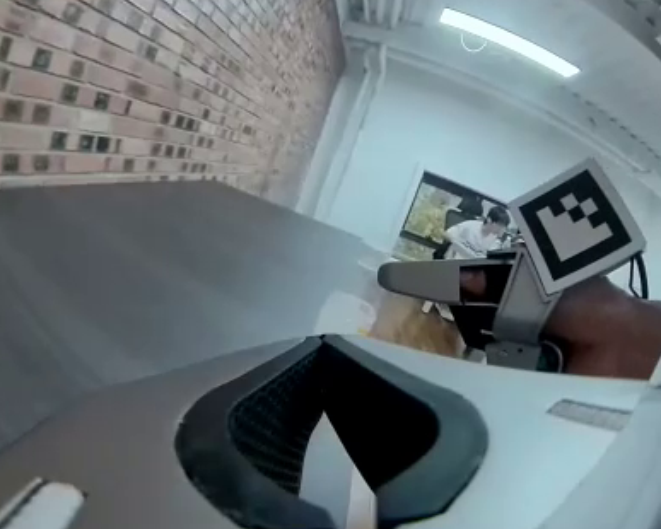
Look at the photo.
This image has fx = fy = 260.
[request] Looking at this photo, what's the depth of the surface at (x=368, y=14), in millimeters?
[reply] Around 1637 mm.
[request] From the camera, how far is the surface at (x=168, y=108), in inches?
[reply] I'd estimate 26.1 in.
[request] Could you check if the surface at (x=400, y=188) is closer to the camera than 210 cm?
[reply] no
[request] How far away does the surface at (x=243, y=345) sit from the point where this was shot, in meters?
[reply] 0.341 m, roughly.
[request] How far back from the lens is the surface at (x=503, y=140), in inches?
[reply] The camera is 104.2 in from the surface at (x=503, y=140).
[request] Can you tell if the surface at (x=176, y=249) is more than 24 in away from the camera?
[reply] no
